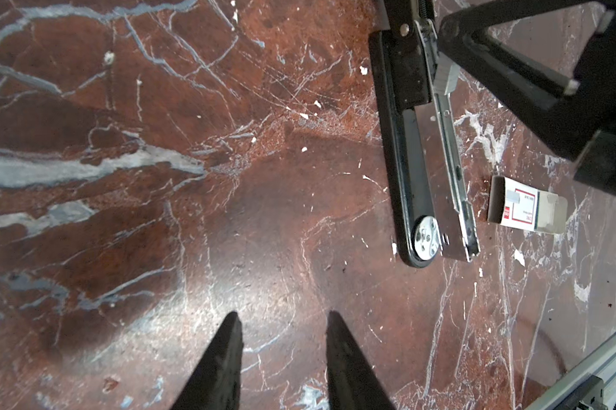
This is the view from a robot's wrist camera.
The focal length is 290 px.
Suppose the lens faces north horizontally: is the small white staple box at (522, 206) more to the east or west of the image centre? East
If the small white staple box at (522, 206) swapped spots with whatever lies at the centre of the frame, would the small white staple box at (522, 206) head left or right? Left
